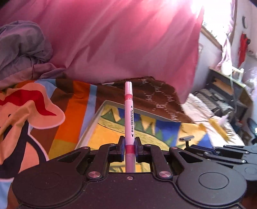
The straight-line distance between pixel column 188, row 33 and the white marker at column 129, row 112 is 62.9 centimeters.
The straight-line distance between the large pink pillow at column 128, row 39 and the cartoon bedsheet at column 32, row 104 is 50.5 centimeters.
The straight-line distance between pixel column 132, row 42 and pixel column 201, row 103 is 57.0 centimeters.
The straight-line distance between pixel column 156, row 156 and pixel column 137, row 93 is 45.2 centimeters.
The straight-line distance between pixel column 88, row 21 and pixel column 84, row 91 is 32.3 centimeters.
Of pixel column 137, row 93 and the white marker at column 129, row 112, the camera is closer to the white marker at column 129, row 112.
